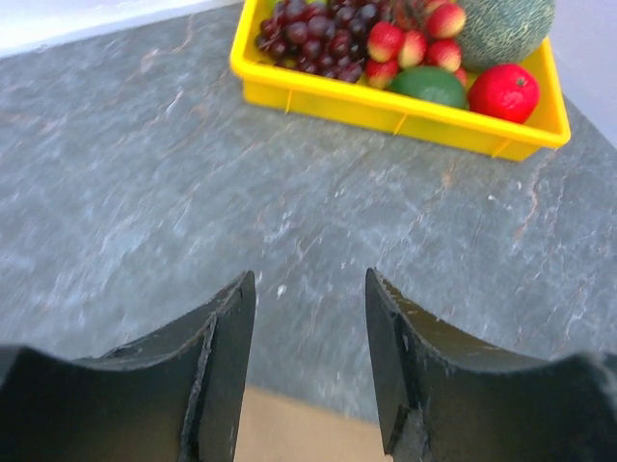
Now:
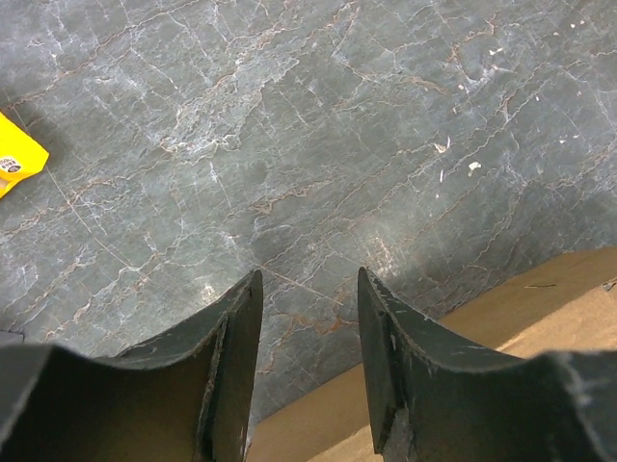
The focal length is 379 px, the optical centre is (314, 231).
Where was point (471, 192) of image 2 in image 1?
[282, 309]
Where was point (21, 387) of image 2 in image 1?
on the gripper
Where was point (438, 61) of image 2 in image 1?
[248, 224]
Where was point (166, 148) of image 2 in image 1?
[45, 305]
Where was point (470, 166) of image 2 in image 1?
[279, 291]
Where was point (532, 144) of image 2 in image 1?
[322, 270]
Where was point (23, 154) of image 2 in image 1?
out of view
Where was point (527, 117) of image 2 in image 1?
[315, 253]
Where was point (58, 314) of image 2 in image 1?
out of view
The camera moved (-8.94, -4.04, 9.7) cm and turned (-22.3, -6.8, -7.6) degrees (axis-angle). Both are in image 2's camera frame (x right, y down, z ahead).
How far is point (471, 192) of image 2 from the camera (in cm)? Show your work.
Same point in image 1: (282, 309)
Lens distortion: small
With the camera's turn undone = (282, 309) rotated by (22.3, 6.8, 7.6) degrees = (327, 158)
Disparity in x = 327 - 471 = -144 px
Pixels from centre = 327 - 314 = 13 px
Depth = (focal length * move right - pixels from centre * move ahead) / disparity = (379 * (-8.94) - 13 * 9.7) / (-144) = (-3388.26 - 126.1) / (-144) = -3514.36 / (-144) = 24.4 cm
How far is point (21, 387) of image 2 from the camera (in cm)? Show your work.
Same point in image 1: it moves with the camera, so can't triangulate
Depth ≈ 3.2 cm
